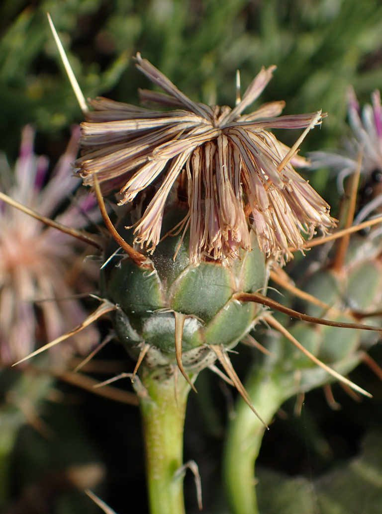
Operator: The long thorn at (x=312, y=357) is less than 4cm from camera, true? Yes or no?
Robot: No.
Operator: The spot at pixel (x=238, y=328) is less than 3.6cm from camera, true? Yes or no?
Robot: No.
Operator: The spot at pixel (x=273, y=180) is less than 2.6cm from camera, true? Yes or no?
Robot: No.
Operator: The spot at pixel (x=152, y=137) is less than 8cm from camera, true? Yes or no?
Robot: Yes.
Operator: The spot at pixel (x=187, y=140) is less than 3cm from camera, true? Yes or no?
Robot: No.
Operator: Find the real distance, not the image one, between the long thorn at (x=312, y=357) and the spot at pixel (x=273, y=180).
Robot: approx 0.020m
